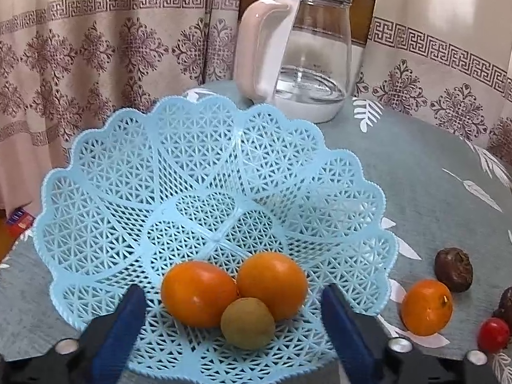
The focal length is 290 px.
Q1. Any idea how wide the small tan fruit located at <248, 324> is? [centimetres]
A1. roughly 2.6 cm

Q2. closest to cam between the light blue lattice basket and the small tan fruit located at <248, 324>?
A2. the small tan fruit

